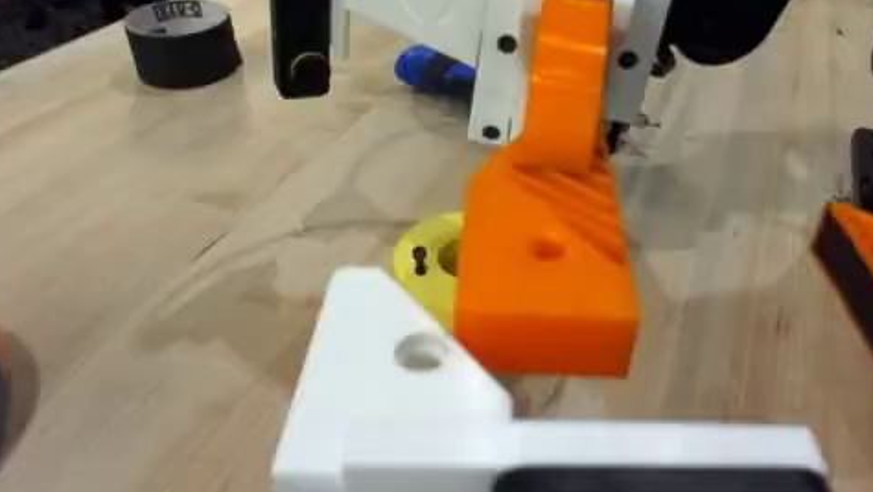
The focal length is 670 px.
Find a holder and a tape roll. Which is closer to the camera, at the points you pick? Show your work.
Holder: pixel (433, 288), depth: about 37.7 cm
Tape roll: pixel (181, 41), depth: about 55.7 cm
Comparison: 37.7 < 55.7
Closer to the camera: holder
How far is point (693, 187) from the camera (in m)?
0.499
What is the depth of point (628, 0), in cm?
19.6
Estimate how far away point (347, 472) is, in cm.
10.3
